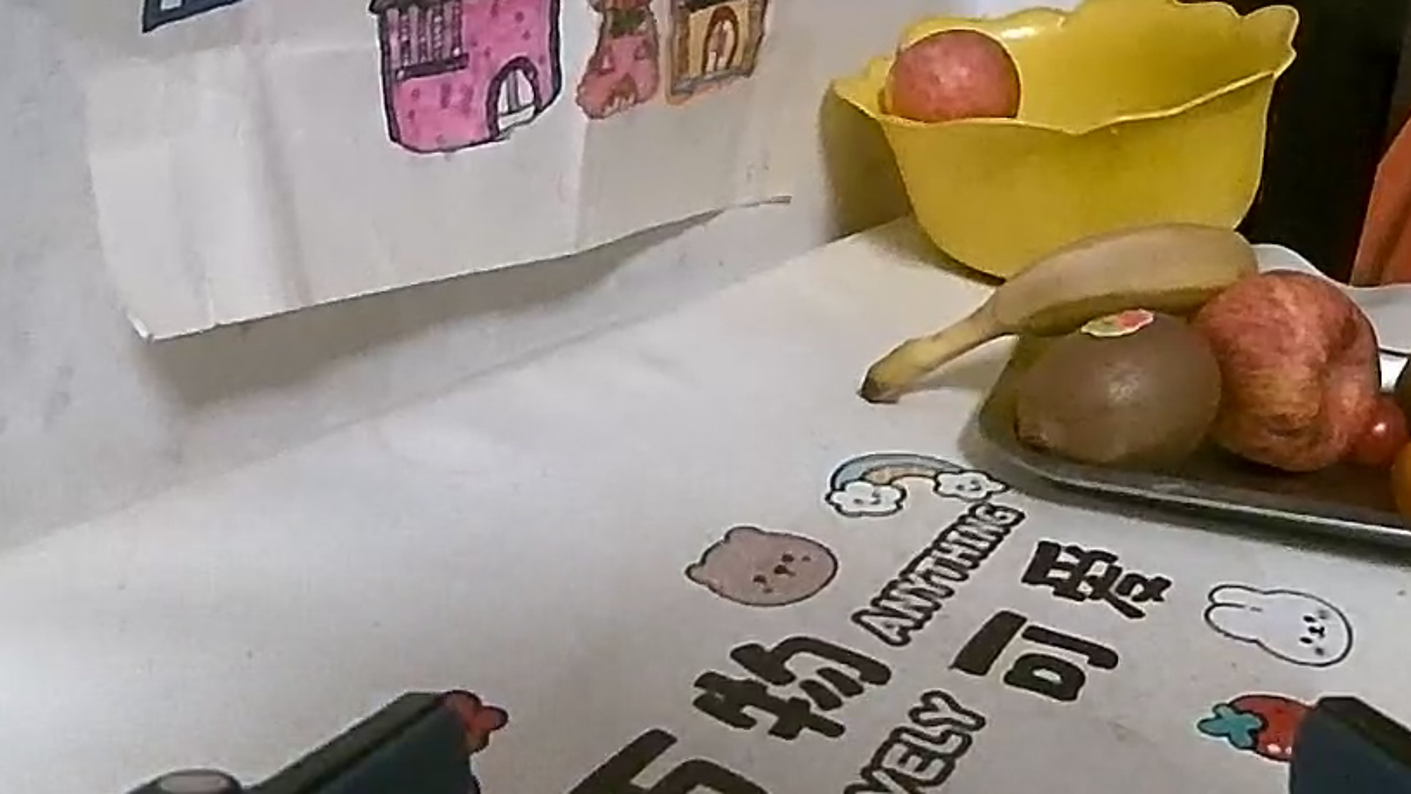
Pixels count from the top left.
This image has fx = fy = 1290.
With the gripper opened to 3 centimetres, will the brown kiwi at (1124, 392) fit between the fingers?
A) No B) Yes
A
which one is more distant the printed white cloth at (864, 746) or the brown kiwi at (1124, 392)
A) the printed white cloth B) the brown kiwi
B
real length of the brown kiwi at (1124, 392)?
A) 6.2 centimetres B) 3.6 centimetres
A
